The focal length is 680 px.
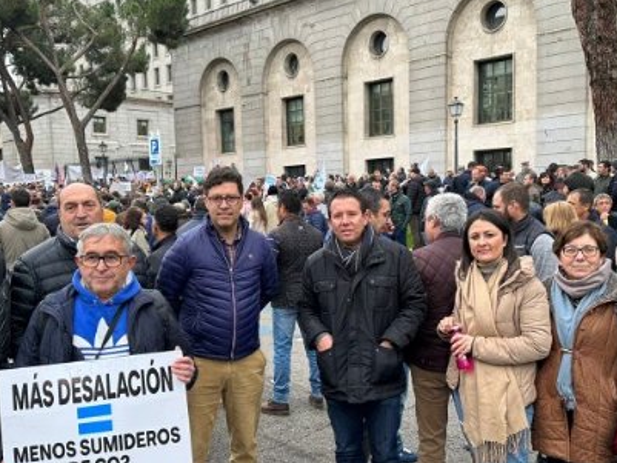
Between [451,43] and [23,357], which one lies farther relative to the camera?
[451,43]

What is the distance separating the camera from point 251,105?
37929mm

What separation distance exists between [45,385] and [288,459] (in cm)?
256

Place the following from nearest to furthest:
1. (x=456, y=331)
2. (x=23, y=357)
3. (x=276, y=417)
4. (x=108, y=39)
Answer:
1. (x=23, y=357)
2. (x=456, y=331)
3. (x=276, y=417)
4. (x=108, y=39)

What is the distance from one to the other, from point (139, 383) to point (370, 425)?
1.34 meters

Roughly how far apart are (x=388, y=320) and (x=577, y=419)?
103 centimetres

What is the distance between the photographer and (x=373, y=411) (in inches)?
141

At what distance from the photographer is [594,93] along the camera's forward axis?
13602mm

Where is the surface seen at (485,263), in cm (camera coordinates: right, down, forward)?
(88, 16, 336)

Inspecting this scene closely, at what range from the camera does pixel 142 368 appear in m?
2.88

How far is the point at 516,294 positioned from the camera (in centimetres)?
327

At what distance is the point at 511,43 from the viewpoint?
2721cm

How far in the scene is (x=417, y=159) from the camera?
30440 mm

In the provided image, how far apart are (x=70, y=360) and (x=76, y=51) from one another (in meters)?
35.5

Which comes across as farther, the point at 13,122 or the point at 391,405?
the point at 13,122

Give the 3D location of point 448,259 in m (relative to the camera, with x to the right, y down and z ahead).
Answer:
(0.79, 0.16, 3.79)

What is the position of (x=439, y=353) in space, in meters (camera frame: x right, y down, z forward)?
(0.73, 0.68, 3.74)

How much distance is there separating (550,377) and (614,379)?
29 centimetres

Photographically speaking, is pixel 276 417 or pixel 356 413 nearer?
pixel 356 413

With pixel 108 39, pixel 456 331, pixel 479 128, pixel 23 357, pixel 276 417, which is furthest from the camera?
pixel 108 39

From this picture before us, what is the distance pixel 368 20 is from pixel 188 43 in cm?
1386

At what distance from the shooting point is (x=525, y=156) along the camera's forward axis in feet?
89.6

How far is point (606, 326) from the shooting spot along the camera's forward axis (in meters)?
3.06
